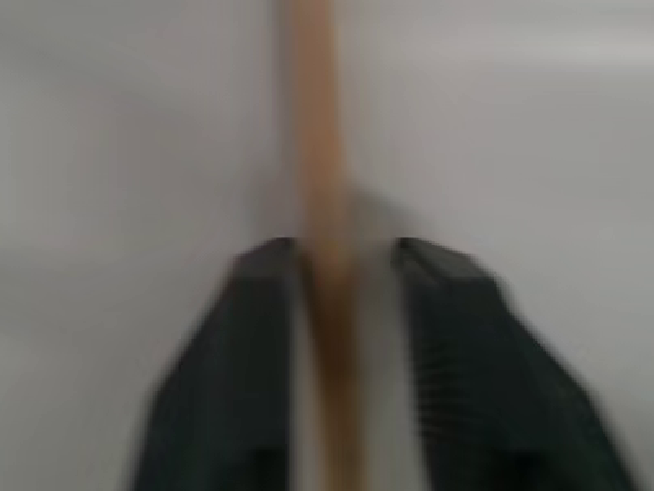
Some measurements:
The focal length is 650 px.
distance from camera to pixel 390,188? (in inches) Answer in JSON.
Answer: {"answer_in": 4}
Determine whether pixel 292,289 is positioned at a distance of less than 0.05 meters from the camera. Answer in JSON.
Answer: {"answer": false}
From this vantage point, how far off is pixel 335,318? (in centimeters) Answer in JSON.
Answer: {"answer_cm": 10}
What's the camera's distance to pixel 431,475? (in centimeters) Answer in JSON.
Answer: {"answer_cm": 8}
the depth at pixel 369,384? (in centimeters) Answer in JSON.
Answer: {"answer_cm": 10}
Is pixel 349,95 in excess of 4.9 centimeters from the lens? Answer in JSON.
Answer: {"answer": true}
